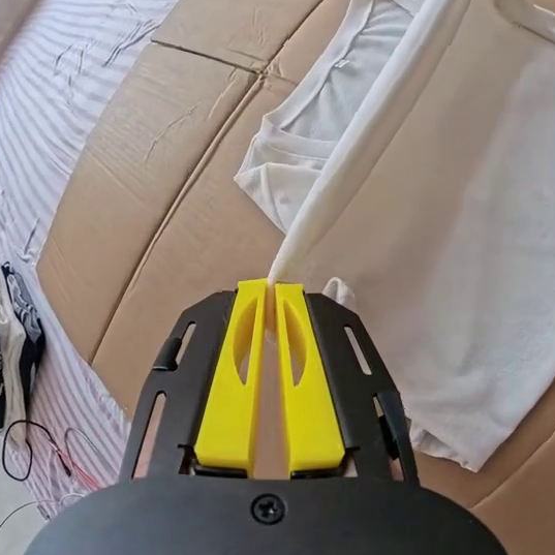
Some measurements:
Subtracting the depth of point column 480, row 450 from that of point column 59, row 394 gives 0.363 m.
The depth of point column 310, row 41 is 0.419 m.
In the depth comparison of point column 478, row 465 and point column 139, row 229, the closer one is point column 478, row 465.
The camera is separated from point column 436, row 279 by 0.352 m.
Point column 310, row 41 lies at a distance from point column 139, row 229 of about 0.486 m.
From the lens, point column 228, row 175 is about 0.474 m away.
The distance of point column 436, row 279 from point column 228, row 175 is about 0.362 m.
